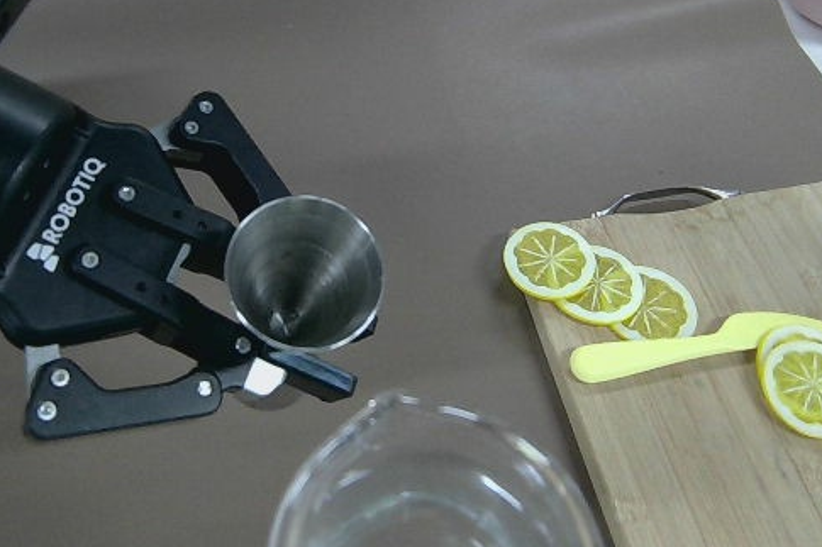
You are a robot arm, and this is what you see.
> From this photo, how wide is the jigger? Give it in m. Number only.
0.049
